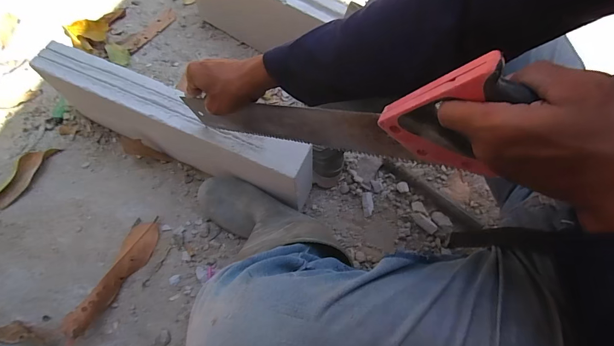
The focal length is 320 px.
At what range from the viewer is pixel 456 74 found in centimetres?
24.0

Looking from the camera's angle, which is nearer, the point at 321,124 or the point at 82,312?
the point at 321,124

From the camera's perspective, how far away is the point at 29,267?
645 millimetres

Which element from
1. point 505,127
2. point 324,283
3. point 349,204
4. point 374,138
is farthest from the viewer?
point 349,204

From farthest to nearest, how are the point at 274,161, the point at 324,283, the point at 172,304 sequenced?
1. the point at 172,304
2. the point at 274,161
3. the point at 324,283

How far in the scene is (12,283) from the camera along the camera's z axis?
2.065 ft

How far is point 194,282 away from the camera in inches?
24.71

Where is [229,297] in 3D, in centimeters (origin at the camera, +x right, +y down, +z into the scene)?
(-5.4, 8.7, 22.6)

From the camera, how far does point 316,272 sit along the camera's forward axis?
270 mm

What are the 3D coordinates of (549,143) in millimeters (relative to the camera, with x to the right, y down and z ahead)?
(147, -18, 196)

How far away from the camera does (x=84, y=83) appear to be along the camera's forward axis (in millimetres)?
624

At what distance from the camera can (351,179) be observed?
72.0cm

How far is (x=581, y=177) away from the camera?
19.7 centimetres

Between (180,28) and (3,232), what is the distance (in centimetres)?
69.0

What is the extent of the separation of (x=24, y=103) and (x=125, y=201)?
1.399 feet

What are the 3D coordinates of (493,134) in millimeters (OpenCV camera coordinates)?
(122, -25, 212)

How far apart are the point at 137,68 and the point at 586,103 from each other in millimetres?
995

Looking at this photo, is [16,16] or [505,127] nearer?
[505,127]

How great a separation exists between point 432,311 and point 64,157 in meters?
0.855

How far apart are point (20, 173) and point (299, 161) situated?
663 mm

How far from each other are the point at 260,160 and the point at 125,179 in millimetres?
387

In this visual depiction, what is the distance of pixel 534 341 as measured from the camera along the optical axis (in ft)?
0.875

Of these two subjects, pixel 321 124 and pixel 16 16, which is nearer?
pixel 321 124
